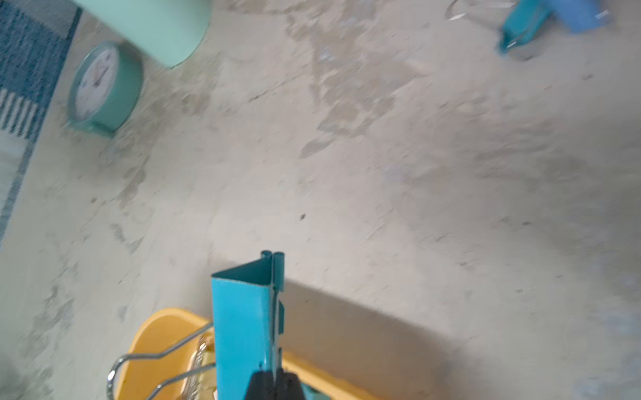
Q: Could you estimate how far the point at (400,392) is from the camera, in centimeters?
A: Approximately 25.4 centimeters.
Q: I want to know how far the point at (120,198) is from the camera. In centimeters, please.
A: The point at (120,198) sits about 44.2 centimeters away.
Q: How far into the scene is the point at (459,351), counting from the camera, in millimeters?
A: 246 millimeters from the camera.
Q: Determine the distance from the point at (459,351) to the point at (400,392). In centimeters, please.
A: Around 4.7 centimeters.
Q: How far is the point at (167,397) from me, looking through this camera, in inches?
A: Roughly 12.4 inches.
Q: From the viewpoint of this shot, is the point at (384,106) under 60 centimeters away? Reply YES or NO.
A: YES
